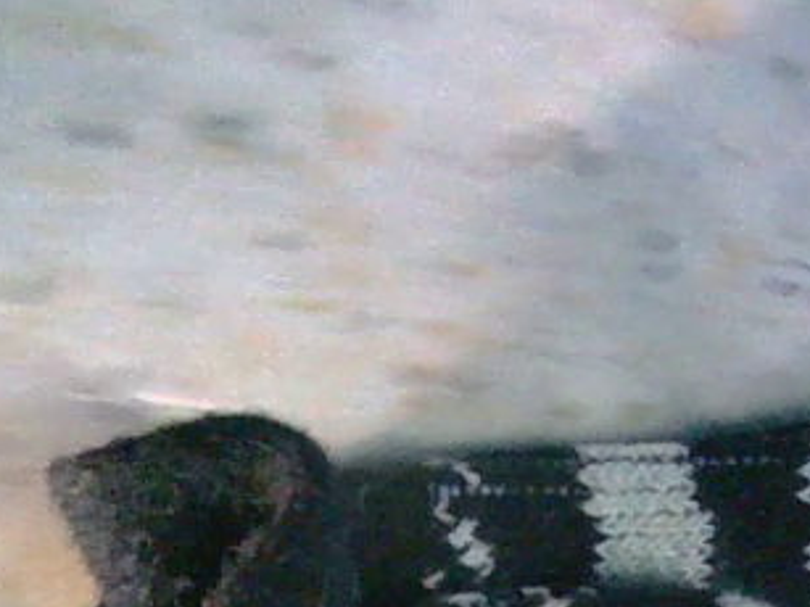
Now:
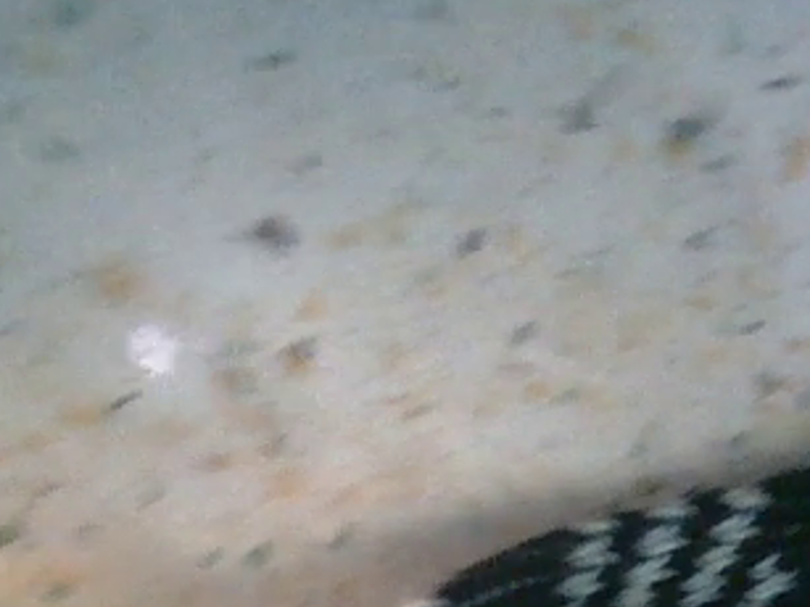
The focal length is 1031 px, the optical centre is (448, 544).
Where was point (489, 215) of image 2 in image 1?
[33, 255]
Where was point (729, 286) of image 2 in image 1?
[333, 281]
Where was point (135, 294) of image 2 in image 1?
out of view
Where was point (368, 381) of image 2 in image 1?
out of view
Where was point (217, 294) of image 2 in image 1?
out of view
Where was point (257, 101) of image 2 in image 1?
out of view
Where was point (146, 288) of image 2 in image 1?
out of view
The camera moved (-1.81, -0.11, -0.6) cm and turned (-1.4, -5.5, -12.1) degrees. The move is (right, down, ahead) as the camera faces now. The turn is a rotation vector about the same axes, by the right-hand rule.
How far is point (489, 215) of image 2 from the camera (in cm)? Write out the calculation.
In image 1: (33, 255)
Lens distortion: small
Without the rotation = (33, 255) rotated by (1.4, 5.5, 12.1) degrees = (210, 168)
Parallax in x = 210 − 489 = -279 px
Pixels from centre = 210 − 448 = -238 px
Depth = (focal length × move right − pixels from centre × move ahead) ÷ parallax = (1031 × (-1.81) − (-238) × (-0.6)) ÷ (-279) = (-1866.11 − 142.8) ÷ (-279) = -2008.91 ÷ (-279) = 7.2 cm
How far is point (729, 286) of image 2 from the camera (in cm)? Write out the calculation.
In image 1: (333, 281)
Lens distortion: small
Without the rotation = (333, 281) rotated by (1.4, 5.5, 12.1) degrees = (492, 247)
Parallax in x = 492 − 729 = -237 px
Pixels from centre = 492 − 448 = 44 px
Depth = (focal length × move right − pixels from centre × move ahead) ÷ parallax = (1031 × (-1.81) − 44 × (-0.6)) ÷ (-237) = (-1866.11 − (-26.4)) ÷ (-237) = -1839.71 ÷ (-237) = 7.8 cm
